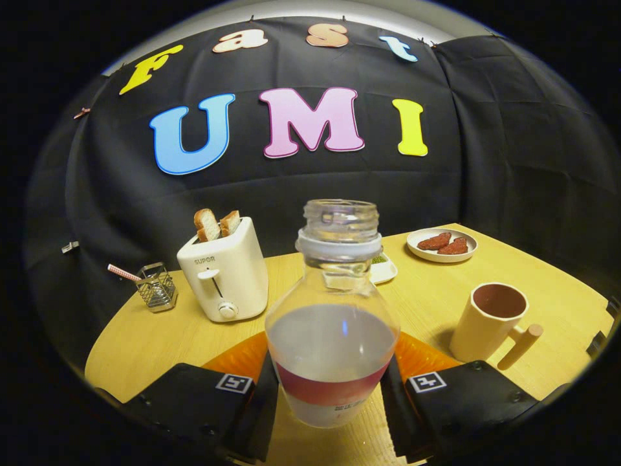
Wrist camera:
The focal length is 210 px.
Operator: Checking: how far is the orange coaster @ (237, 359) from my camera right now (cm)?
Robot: 8.6 cm
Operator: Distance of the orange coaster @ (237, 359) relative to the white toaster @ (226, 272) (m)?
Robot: 0.229 m
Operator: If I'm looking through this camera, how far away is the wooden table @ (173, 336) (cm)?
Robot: 27.8 cm
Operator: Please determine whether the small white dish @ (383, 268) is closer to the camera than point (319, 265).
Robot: no
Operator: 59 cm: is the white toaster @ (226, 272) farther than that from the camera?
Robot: no
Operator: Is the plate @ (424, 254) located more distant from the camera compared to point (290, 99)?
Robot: no
